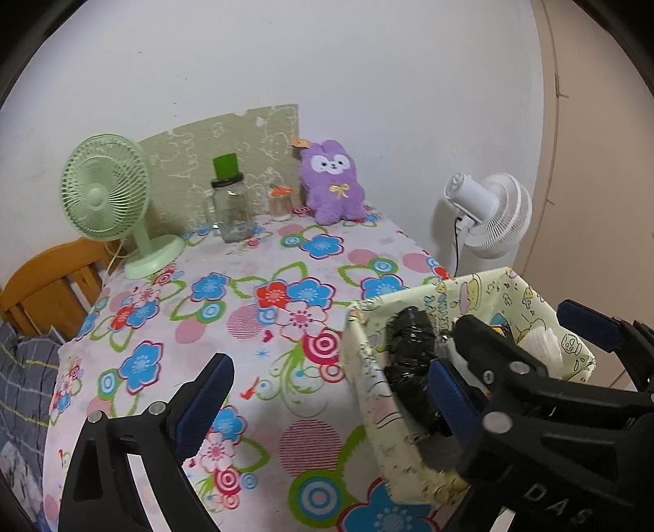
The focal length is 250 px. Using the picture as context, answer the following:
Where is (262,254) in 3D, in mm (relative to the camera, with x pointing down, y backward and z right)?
(-59, -462, -127)

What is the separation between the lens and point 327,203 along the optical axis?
0.52 m

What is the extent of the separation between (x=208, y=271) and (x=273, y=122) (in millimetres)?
387

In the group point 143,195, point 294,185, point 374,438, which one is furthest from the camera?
point 294,185

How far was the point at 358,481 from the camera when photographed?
0.541ft

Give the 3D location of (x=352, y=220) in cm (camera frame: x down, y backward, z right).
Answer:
(-14.9, -55.7, 5.1)

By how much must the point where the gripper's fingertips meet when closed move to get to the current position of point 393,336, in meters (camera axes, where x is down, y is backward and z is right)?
(0.005, -0.061, 0.051)

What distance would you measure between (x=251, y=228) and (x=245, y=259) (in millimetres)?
101

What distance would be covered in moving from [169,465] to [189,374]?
0.26 meters

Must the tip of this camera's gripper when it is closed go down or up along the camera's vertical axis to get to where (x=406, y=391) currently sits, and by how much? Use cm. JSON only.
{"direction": "down", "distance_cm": 4.0}

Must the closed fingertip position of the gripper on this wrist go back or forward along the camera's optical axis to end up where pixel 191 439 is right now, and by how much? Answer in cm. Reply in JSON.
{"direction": "back", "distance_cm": 6.7}

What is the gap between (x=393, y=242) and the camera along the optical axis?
0.47 m

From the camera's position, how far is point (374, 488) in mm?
159

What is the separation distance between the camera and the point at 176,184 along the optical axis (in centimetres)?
51.2

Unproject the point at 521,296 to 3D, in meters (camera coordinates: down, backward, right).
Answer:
(0.011, -0.206, 0.199)

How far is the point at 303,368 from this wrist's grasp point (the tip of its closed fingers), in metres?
0.15

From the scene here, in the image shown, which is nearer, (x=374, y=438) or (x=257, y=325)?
(x=374, y=438)

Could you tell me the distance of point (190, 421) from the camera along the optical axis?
6.5 cm

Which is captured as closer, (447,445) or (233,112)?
(447,445)

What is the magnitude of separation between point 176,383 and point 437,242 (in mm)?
906

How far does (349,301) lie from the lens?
345mm

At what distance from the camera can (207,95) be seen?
1.341ft

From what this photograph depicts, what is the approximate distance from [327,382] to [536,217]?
3.924 ft

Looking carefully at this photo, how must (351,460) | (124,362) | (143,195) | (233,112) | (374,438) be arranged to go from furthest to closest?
(233,112)
(143,195)
(124,362)
(351,460)
(374,438)

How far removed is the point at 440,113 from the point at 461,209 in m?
0.31

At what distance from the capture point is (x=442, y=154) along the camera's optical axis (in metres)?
0.67

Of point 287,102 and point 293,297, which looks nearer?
point 293,297
